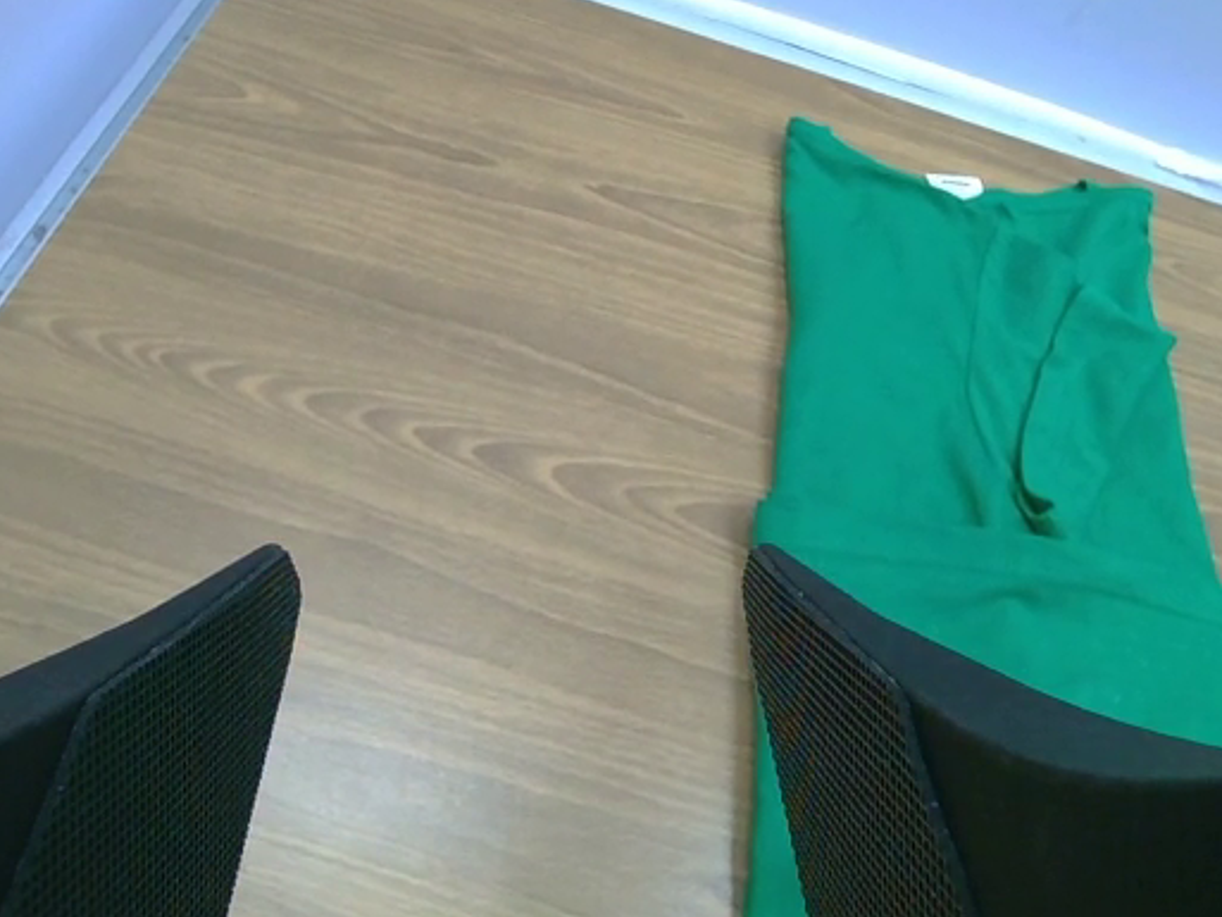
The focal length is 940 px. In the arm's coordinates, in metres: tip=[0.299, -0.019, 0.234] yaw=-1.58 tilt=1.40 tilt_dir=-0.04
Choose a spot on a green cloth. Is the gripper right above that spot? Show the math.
Green cloth: at (984, 465)
Going straight down, the gripper lands at: (448, 788)
Error right in the image ≈ 0.246 m
Error up in the image ≈ 0.147 m
Image right, in the arm's axes = (cos(yaw), sin(yaw)) = (cos(-1.58), sin(-1.58)) = (-0.009, -1.000)
Image up, in the arm's axes = (-sin(yaw), cos(yaw)) = (1.000, -0.009)
Move = error right × image right + error up × image up = 0.246 × (-0.009, -1.000) + 0.147 × (1.000, -0.009) = (0.145, -0.247) m
New position = tip + move = (0.299, -0.019) + (0.145, -0.247) = (0.444, -0.266) m
Distance to move = √(0.145² + (-0.247)²) = 0.286 m
Lined up (within 0.02 m)? 0.286 ≥ 0.02, so no
